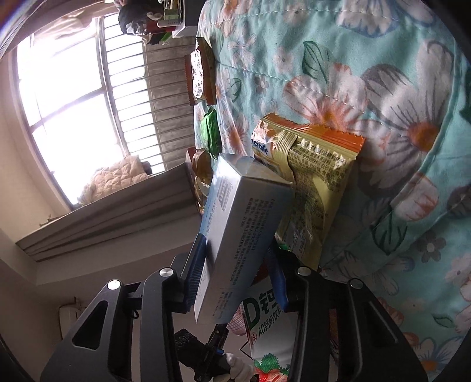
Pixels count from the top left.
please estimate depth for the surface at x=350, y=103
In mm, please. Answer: 62 millimeters
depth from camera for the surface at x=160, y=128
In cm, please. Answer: 204.0 centimeters
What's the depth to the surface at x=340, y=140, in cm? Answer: 7.1 centimeters
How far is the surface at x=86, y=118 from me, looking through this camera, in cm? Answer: 152.5 centimeters
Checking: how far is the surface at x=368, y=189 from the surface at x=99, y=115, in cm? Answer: 245.8 centimeters
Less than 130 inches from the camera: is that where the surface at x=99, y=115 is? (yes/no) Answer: Yes
